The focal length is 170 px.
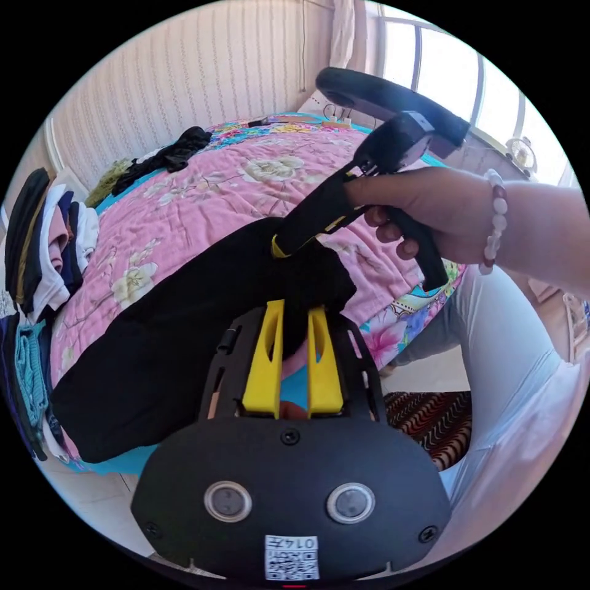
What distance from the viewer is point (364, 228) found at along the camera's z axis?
28.0cm

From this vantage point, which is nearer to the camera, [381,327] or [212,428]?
[212,428]

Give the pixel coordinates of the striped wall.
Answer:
(184,68)

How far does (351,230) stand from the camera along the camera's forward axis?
0.28 metres

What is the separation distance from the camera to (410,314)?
0.849 feet

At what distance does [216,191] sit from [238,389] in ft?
1.57

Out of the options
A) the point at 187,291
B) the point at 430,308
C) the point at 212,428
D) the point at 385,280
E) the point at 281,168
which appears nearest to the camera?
the point at 212,428

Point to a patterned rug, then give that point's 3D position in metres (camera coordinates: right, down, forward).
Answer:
(429, 424), at (0.320, 0.296, 0.273)

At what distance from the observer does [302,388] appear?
209 mm

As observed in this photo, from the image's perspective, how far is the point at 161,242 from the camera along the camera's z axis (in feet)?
0.89

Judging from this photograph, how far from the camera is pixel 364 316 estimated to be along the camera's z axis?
0.22 m

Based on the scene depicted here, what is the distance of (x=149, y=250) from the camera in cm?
26.1

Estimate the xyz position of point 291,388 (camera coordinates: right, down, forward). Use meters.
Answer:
(-0.007, 0.108, 0.201)

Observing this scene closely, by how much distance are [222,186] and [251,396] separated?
504 mm

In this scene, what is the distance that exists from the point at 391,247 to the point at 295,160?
42.5 cm

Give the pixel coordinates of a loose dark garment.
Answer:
[168, 153]

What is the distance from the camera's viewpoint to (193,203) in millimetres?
344

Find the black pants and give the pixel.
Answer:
(171, 331)

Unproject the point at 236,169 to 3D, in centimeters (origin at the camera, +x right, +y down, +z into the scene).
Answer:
(-18.7, -40.8, 42.8)

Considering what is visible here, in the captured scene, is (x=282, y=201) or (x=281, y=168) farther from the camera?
(x=281, y=168)

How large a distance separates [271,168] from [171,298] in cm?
46.3
